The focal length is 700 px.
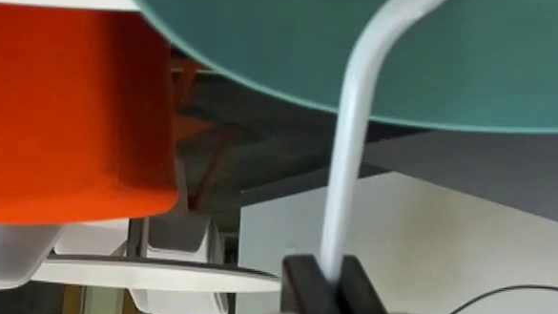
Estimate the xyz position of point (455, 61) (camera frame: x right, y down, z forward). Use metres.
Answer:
(0.042, -0.023, 0.181)

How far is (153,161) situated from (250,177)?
9.916 ft

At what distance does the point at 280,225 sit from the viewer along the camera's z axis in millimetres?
3697

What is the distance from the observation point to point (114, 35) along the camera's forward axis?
0.605m

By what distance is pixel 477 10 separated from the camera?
0.180m

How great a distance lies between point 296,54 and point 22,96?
0.490 meters

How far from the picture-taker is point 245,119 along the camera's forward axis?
108.22 inches

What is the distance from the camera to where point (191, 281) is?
5.930 ft

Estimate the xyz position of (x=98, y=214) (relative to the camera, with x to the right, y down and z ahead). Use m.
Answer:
(-0.175, 0.055, 0.663)

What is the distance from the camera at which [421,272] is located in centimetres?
296.2

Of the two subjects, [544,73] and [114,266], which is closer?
[544,73]

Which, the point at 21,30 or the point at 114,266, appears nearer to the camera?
the point at 21,30

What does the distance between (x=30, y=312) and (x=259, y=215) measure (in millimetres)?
1917

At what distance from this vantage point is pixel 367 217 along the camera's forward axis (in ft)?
10.629

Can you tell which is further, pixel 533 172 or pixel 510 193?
pixel 510 193

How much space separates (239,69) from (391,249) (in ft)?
9.889

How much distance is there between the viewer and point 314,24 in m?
0.165

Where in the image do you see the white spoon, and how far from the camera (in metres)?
(361, 85), 0.155 metres
